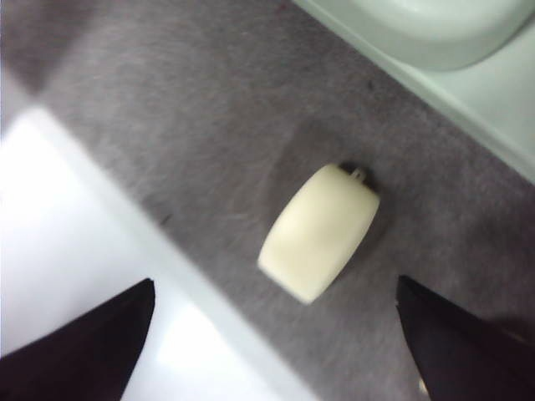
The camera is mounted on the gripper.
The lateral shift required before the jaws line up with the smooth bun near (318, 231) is 2cm to the right.
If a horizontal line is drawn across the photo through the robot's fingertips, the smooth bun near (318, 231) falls above it.
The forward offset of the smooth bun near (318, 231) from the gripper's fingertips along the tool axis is 4cm.
